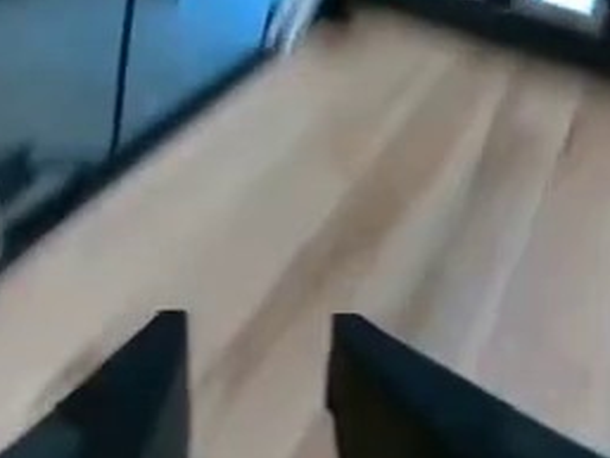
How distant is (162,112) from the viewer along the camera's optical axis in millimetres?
439

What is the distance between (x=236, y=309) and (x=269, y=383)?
0.041 meters

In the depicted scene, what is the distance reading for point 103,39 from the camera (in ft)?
6.652

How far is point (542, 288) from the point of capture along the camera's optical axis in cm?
38.1

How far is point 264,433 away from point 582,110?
366 mm

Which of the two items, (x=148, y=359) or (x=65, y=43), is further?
(x=65, y=43)

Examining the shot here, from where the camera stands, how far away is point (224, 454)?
0.879 feet

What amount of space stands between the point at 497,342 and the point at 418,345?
0.117 feet

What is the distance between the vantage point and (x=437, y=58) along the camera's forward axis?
0.573 meters

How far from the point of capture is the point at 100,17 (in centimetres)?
213.2

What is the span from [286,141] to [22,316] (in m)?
0.198

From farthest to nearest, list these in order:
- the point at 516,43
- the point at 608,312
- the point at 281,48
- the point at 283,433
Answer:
the point at 516,43 → the point at 281,48 → the point at 608,312 → the point at 283,433

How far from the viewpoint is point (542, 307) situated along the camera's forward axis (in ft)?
1.212

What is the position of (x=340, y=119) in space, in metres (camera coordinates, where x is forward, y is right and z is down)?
(0.475, 0.020, -0.066)

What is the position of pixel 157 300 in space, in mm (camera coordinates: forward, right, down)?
(319, -62, 30)

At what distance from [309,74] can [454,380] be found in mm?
446

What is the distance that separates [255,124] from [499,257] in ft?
0.507

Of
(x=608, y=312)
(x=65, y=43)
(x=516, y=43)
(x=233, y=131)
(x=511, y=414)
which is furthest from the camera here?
(x=65, y=43)

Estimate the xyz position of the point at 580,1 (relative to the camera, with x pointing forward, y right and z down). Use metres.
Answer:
(0.580, 0.194, -0.164)

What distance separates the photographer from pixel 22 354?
0.920ft

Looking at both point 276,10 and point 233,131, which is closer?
point 233,131

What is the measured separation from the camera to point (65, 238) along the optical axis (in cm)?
33.8
